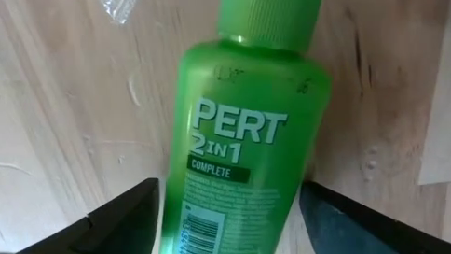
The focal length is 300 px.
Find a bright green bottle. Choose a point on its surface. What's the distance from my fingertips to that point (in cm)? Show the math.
Where the fingertips would meet: at (233, 199), depth ≈ 11.0 cm
Bright green bottle: at (240, 153), depth ≈ 7.2 cm
Forward = object depth - fingertip depth = 7.2 - 11.0 = -3.8 cm
Right of the fingertips ≈ -0.2 cm
Down from the fingertips ≈ -1.7 cm
Total distance = √(forward² + right² + down²) = √((-3.8)² + (-0.2)² + (-1.7)²) = 4.2 cm
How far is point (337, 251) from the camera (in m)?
0.08
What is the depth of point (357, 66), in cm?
8.1
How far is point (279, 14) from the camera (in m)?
0.07
